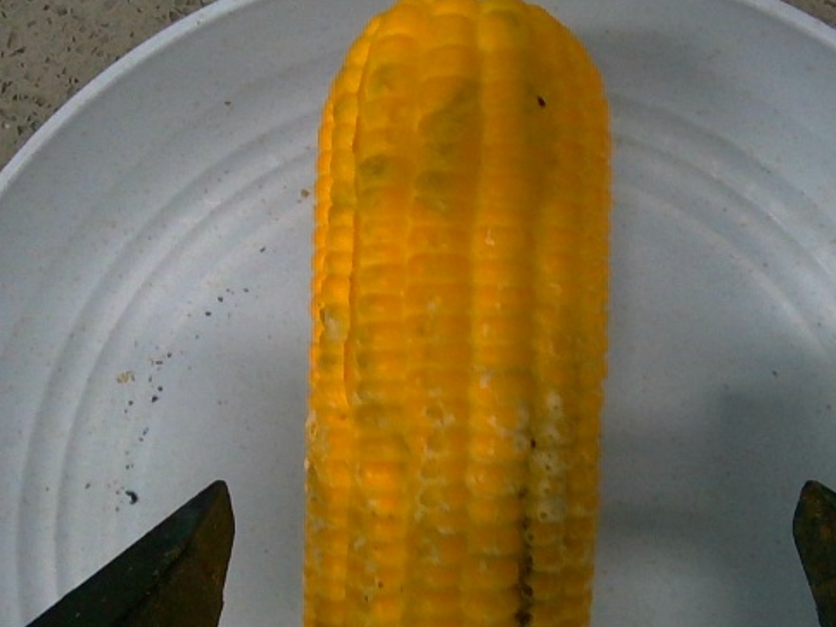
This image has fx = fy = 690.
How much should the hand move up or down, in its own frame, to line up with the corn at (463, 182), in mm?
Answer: up by 43
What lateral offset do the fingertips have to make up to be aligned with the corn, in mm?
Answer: left by 5
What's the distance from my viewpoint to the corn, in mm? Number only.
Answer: 91
